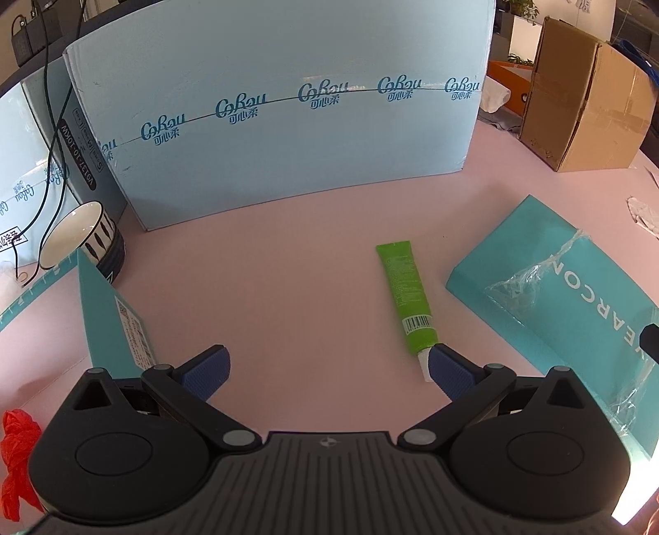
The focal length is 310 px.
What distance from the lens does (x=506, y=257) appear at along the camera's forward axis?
0.277m

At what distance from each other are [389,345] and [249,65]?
29.6 centimetres

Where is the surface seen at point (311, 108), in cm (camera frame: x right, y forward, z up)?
(-1.9, 29.3, 17.9)

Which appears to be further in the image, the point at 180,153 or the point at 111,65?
the point at 180,153

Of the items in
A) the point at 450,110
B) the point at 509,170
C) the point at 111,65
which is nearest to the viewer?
the point at 111,65

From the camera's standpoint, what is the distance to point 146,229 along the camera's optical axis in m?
0.363

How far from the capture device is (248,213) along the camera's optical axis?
0.375 metres

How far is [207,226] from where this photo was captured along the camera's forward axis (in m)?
0.367

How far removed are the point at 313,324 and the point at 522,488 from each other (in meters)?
0.247

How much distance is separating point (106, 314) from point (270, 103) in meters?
0.251

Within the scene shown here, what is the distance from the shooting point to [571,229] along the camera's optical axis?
0.984 feet

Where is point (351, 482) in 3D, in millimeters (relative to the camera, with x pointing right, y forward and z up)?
(4, 48, -38)

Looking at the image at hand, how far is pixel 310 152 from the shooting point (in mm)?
339

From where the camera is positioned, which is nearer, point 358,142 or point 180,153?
point 180,153

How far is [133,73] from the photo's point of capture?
205 millimetres

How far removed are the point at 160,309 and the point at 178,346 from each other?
55 millimetres

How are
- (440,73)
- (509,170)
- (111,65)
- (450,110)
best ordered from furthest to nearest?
(509,170) > (450,110) > (440,73) > (111,65)

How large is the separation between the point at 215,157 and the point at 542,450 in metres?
0.360

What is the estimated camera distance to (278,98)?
275 millimetres

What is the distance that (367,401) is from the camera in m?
0.236

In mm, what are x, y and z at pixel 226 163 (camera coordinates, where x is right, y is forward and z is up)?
(-117, 323, 129)

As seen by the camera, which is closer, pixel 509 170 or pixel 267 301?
pixel 267 301

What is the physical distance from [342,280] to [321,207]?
11.3 cm
